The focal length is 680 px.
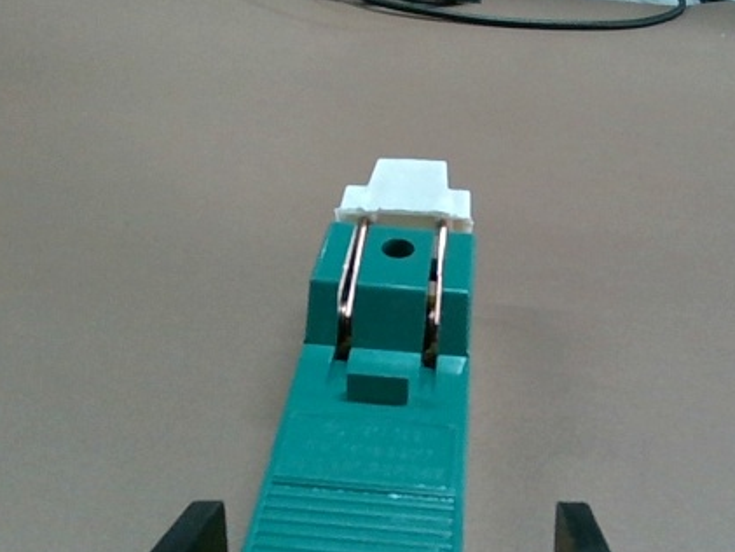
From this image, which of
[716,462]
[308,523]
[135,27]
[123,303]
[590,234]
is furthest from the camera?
[135,27]

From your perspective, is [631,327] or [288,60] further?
[288,60]

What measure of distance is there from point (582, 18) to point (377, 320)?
1.319 ft

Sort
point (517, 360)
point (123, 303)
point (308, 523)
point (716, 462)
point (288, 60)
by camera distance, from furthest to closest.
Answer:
point (288, 60)
point (123, 303)
point (517, 360)
point (716, 462)
point (308, 523)

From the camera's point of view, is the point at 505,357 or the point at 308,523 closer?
the point at 308,523

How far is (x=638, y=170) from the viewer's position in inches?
12.22

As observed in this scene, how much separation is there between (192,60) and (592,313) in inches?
11.26

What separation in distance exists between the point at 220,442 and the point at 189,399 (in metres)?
0.020

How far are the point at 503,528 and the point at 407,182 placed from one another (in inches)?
3.98

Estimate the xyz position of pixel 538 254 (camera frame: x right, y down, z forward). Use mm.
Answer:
(67, -8, 258)

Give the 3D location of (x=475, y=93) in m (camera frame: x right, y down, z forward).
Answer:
(0.061, -0.102, 0.377)

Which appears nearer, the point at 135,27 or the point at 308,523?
the point at 308,523

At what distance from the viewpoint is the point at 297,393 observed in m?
0.162

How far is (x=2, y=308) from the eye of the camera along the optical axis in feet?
0.773

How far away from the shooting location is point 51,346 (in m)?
0.221

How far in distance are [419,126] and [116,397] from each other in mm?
203

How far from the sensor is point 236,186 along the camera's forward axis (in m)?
0.297

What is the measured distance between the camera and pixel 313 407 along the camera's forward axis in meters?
0.158

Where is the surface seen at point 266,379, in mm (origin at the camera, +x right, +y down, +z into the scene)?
(-30, 32, 208)

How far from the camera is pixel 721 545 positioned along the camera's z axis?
15.9cm

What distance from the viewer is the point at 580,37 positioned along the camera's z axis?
1.490ft

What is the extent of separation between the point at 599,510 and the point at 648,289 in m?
0.101

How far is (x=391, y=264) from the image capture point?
0.570 ft
